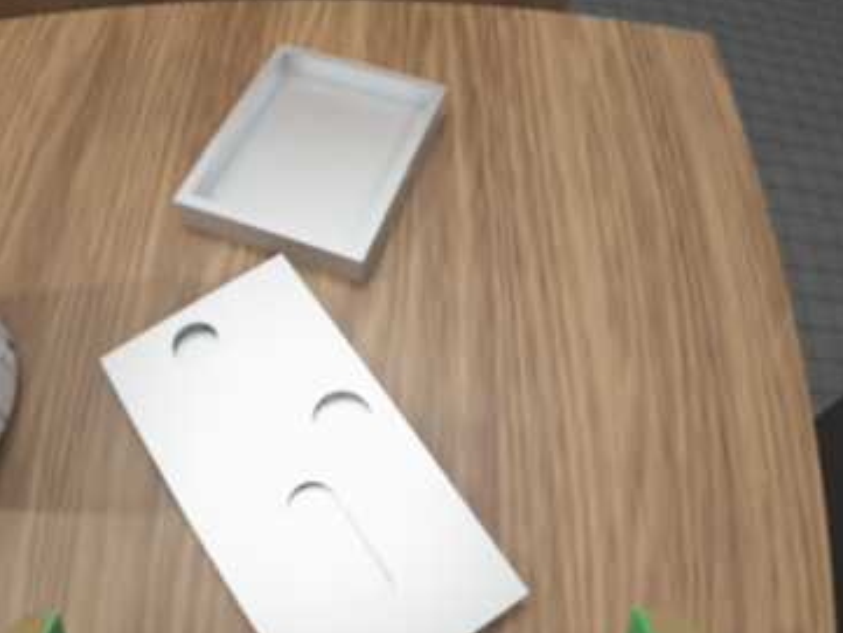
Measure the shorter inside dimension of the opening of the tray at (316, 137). 5.9 cm
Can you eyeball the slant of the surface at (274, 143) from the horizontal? 0 deg
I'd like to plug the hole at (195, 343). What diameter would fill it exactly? 1.5 cm
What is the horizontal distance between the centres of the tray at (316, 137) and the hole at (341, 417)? 10.2 cm
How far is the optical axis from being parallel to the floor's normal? 29 deg
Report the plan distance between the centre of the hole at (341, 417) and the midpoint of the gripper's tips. 6.8 cm
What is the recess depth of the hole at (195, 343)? 0.6 cm
